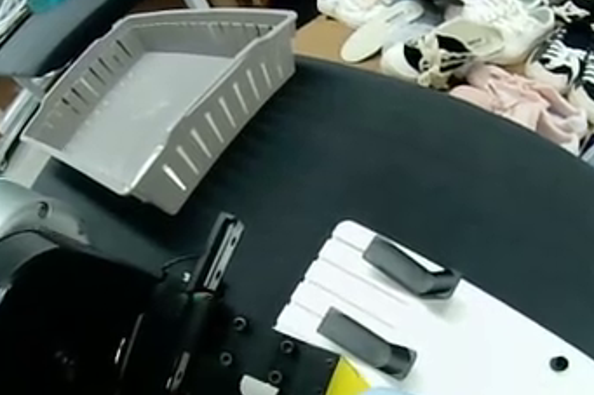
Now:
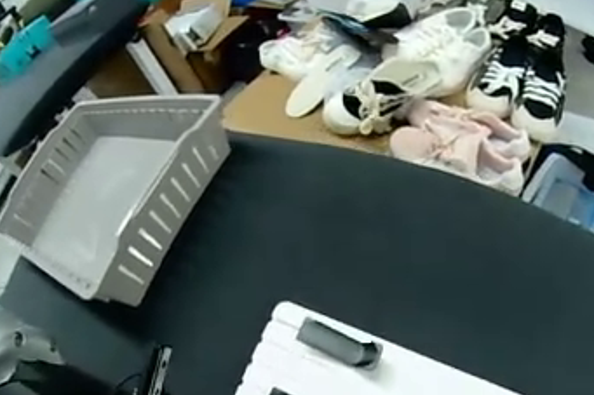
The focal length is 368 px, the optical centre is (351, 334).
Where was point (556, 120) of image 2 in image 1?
out of view
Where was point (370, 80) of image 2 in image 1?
[434, 35]
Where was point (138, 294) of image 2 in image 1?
[177, 202]
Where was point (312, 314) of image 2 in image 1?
[379, 235]
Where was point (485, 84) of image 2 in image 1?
[546, 59]
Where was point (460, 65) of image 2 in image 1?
[523, 37]
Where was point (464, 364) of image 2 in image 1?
[530, 312]
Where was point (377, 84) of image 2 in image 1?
[441, 39]
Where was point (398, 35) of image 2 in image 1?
out of view
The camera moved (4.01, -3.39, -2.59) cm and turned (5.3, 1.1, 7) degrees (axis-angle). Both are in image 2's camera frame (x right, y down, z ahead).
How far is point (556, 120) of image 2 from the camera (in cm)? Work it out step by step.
In image 1: out of view, so can't triangulate
Estimated depth ≈ 57.4 cm
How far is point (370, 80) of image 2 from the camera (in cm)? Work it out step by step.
In image 1: (434, 35)
Lens distortion: too large to triangulate
Estimated depth ≈ 55.7 cm
